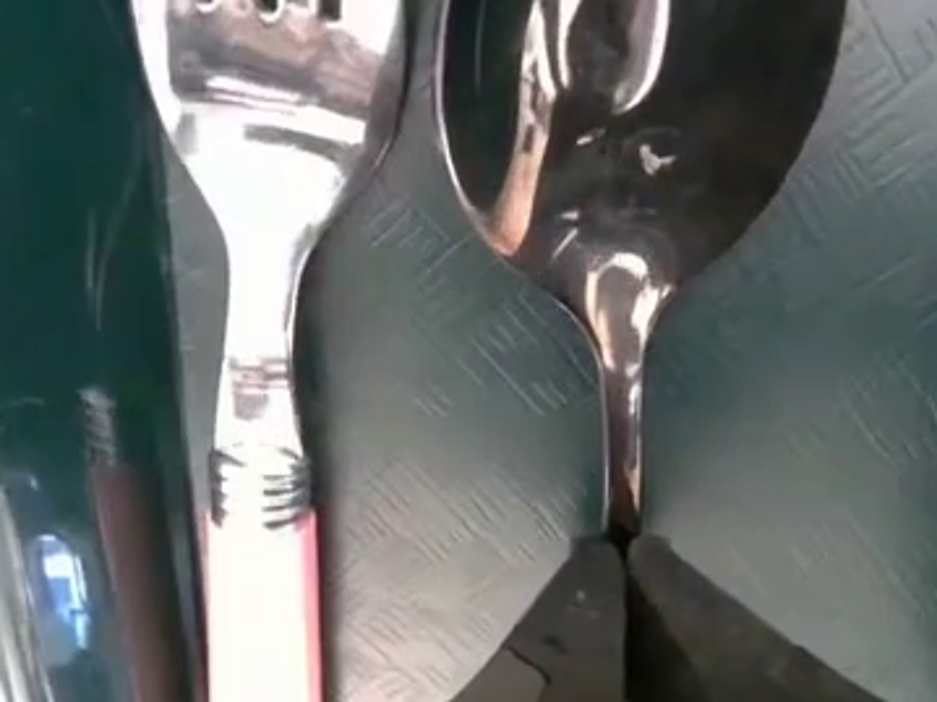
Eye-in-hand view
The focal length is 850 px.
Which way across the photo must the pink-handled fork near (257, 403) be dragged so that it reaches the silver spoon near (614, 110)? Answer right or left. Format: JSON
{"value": "right"}

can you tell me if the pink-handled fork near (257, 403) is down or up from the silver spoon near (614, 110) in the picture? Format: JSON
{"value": "down"}

